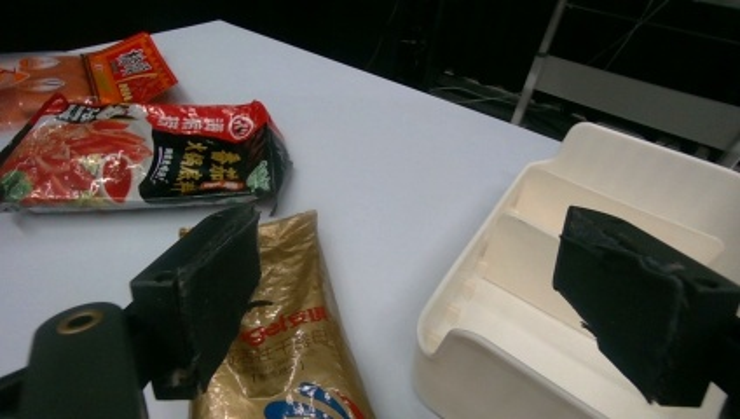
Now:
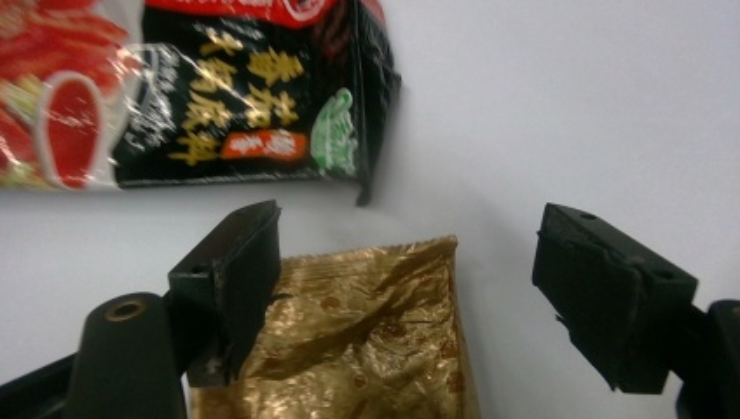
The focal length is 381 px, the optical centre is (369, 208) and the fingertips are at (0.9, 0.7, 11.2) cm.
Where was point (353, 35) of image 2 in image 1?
[267, 142]
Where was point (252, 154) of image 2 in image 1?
[215, 187]
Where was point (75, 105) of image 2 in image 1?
[119, 167]
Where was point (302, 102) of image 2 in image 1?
[240, 171]
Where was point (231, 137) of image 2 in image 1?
[203, 182]
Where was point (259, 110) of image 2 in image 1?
[217, 174]
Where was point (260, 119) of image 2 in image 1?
[218, 177]
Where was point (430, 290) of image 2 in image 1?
[304, 236]
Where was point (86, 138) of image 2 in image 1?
[125, 181]
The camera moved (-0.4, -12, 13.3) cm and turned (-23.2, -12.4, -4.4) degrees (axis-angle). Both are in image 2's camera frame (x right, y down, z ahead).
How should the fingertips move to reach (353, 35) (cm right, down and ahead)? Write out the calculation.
Same point in image 1: (267, 142)
Lens distortion: small
With the camera's turn undone = (267, 142) rotated by (23.2, 12.4, 4.4) degrees = (355, -40)
Parallax in y = -40 - 35 = -75 px
Pixels from centre = -40 - 208 = -248 px
Depth = (focal length * move down - pixels from centre * move ahead) / parallax = (381 * (-12) - (-248) * 13.3) / (-75) = (-4572 - (-3298.4)) / (-75) = -1273.6 / (-75) = 17.0 cm
Right of the camera = (x - centre x) * depth / focal length = (353 - 369) * 17.0 / 381 = -0.7 cm
Down from the camera = (y - centre y) * depth / focal length = (35 - 208) * 17.0 / 381 = -7.7 cm
Offset = (right, down, depth) - fingertips = (-0.7, -7.7, 17.0) - (0.9, 0.7, 11.2) = (-1.6, -8.4, 5.8) cm
If I closed now, would that point be between the fingertips? no
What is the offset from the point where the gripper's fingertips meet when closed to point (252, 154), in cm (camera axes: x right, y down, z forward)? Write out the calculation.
Same point in image 1: (215, 187)
Lens distortion: small
With the camera's turn undone = (215, 187) rotated by (23.2, 12.4, 4.4) degrees = (302, 16)
Parallax in y = 16 - 154 = -138 px
Pixels from centre = 16 - 208 = -192 px
Depth = (focal length * move down - pixels from centre * move ahead) / parallax = (381 * (-12) - (-192) * 13.3) / (-138) = (-4572 - (-2553.6)) / (-138) = -2018.4 / (-138) = 14.6 cm
Right of the camera = (x - centre x) * depth / focal length = (252 - 369) * 14.6 / 381 = -4.5 cm
Down from the camera = (y - centre y) * depth / focal length = (154 - 208) * 14.6 / 381 = -2.1 cm
Offset = (right, down, depth) - fingertips = (-4.5, -2.1, 14.6) - (0.9, 0.7, 11.2) = (-5.4, -2.8, 3.4) cm
If I closed now, would that point be between the fingertips? no
